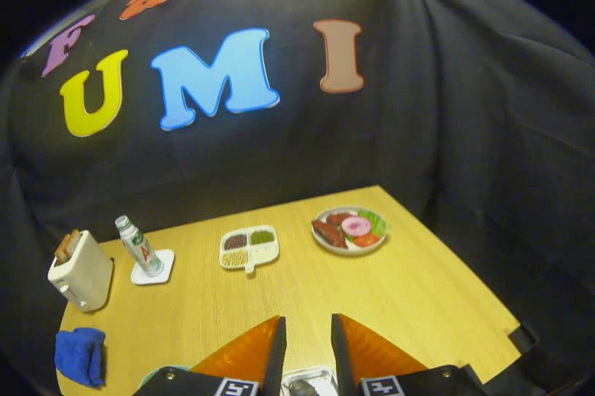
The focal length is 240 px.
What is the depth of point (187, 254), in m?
0.593
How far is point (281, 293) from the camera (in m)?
0.485
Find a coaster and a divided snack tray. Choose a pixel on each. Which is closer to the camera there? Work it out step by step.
Coaster: pixel (139, 278), depth ≈ 49.1 cm
Divided snack tray: pixel (243, 254), depth ≈ 58.1 cm
Compare the depths: 49.1 < 58.1
Answer: coaster
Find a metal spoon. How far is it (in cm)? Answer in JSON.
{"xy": [302, 390], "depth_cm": 27.3}
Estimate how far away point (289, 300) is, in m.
0.471
